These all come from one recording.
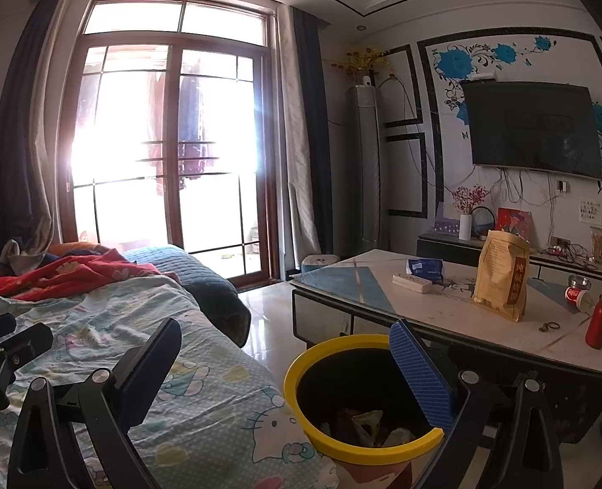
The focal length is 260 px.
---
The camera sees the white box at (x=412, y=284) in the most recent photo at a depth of 89 centimetres.
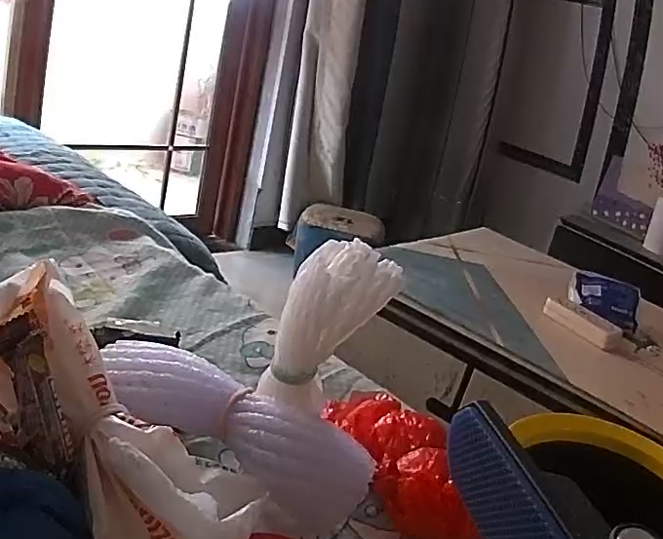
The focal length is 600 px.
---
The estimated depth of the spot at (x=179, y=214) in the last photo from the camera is 224 centimetres.
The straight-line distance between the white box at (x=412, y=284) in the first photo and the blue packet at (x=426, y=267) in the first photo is 14 centimetres.
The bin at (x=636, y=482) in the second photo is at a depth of 54 centimetres.
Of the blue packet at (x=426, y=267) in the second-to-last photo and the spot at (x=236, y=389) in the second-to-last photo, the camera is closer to the spot at (x=236, y=389) in the second-to-last photo.
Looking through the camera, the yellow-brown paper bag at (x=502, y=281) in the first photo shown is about 59 centimetres away.
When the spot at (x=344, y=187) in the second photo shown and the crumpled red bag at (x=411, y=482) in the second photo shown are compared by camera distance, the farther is the spot at (x=344, y=187) in the second photo shown.
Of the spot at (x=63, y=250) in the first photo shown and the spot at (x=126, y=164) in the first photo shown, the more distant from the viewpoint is the spot at (x=126, y=164) in the first photo shown.
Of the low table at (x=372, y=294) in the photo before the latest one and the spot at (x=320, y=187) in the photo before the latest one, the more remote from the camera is the spot at (x=320, y=187) in the photo before the latest one.
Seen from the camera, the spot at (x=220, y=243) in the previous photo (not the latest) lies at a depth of 207 centimetres.
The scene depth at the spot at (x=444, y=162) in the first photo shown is 199 centimetres.
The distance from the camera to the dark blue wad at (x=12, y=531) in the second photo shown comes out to 18 centimetres.
